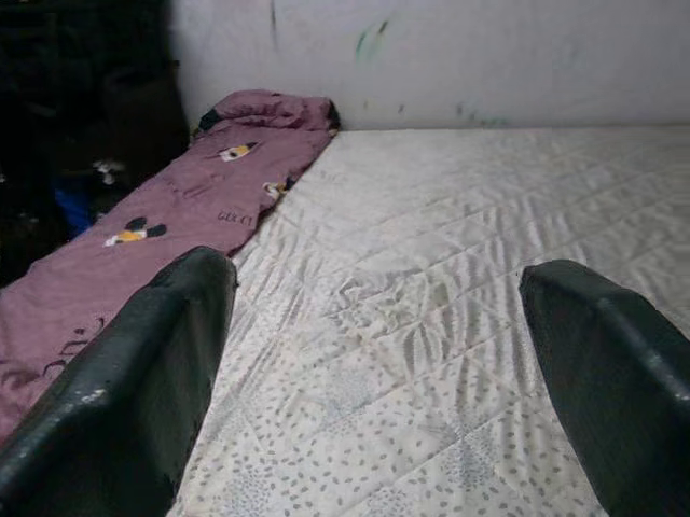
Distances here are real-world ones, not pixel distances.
spatial distance point <595, 489> to point <118, 240> - 1.043 m
distant one of point <194, 329>, point <118, 240> - point <118, 240>
spatial distance point <670, 195> to point <194, 329> - 1.118 m
proximity winner point <328, 359> vs point <455, 200> - point <328, 359>
